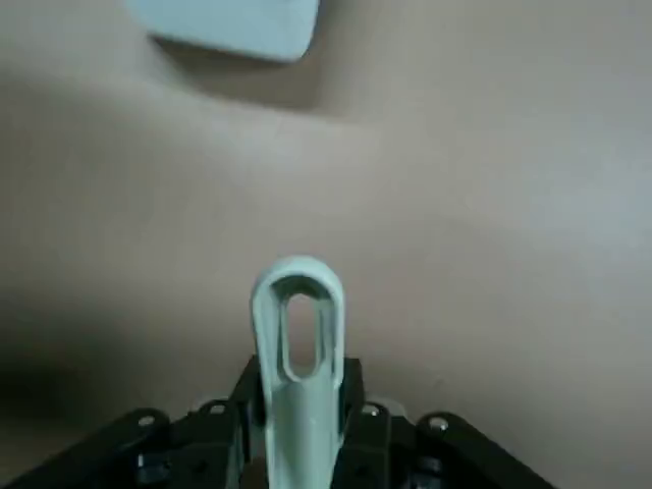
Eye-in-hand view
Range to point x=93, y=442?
Around 3.8 inches
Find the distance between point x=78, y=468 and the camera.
Around 3.4 inches
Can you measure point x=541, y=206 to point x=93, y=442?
Around 13.6 inches
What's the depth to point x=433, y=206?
Around 12.9 inches
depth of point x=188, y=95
Around 12.7 inches
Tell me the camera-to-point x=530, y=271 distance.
Around 13.0 inches
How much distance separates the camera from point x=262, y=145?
Around 12.7 inches
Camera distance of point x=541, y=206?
Around 13.0 inches
